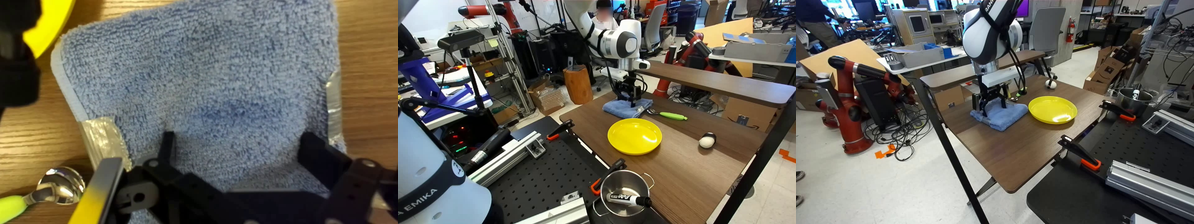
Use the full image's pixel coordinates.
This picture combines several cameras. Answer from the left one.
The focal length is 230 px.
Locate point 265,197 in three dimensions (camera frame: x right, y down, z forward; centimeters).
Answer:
(2.7, 3.4, 9.2)

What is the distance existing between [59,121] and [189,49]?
4.76 inches

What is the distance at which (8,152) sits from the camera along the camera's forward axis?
18.9 cm

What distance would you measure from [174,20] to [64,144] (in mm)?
134

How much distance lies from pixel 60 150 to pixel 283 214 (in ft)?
0.586

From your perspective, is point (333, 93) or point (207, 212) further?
point (333, 93)

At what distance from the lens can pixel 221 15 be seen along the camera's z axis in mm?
144

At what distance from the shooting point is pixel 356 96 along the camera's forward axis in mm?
176

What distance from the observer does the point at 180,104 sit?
161 mm

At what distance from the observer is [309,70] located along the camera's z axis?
0.150 metres

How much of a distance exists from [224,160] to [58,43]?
0.141m

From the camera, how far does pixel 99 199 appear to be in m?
0.088

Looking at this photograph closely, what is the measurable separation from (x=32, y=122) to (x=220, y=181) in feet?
0.515

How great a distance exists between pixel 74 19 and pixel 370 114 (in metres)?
0.235

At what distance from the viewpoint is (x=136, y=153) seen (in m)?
0.172

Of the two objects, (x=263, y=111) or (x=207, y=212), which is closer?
(x=207, y=212)

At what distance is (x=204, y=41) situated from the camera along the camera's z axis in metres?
0.150

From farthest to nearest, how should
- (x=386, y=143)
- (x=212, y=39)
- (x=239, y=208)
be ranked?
(x=386, y=143), (x=212, y=39), (x=239, y=208)

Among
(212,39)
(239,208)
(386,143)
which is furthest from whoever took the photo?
(386,143)

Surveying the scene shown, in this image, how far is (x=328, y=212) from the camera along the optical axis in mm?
73

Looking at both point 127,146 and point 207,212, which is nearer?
point 207,212

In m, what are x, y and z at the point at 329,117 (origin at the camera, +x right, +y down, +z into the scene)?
(0.089, 0.003, 0.155)

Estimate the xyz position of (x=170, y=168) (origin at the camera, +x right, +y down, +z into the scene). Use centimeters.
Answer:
(-1.4, 2.7, 11.0)
